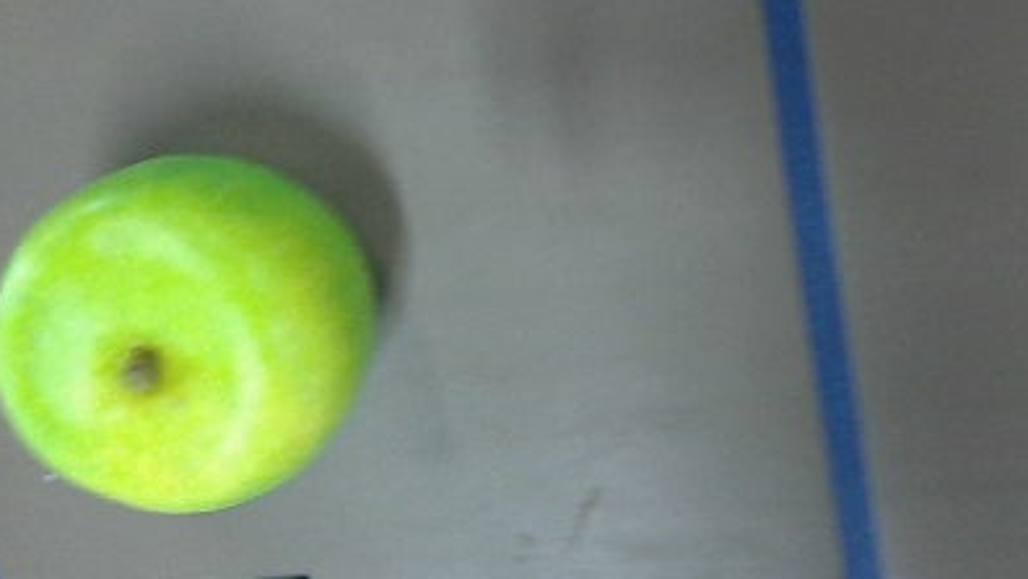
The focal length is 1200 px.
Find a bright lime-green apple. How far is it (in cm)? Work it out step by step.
Pixel: (177, 338)
Edge pixels: (11, 263), (350, 398)
Span in pixels = sqrt((350 - 11)^2 + (398 - 263)^2) = 365 px
Physical span: about 8.0 cm
Distance from the camera = focal length * physical span / span in pixels = 1200 * 8.0 / 365 = 26.3 cm
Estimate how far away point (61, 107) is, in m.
0.283
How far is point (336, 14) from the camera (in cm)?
27.4
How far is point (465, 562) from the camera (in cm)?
29.4
